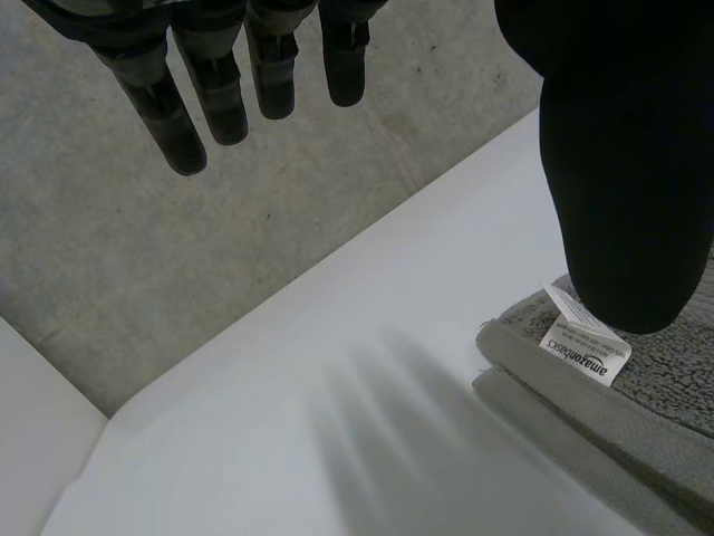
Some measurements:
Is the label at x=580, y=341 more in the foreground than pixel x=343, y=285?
yes
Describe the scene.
A grey folded towel with a white amazonbasics tag lies on a white surface at the right. Black robot fingers reach in from the top, and a soft shadow falls across the surface. A grey, concrete-like floor is visible beyond the edge.
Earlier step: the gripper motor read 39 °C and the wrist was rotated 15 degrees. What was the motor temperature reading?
The gripper motor read 39 °C.
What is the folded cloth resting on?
The folded cloth is resting on a white surface.
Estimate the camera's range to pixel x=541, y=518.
17 cm
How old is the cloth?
Can't tell from the photo.
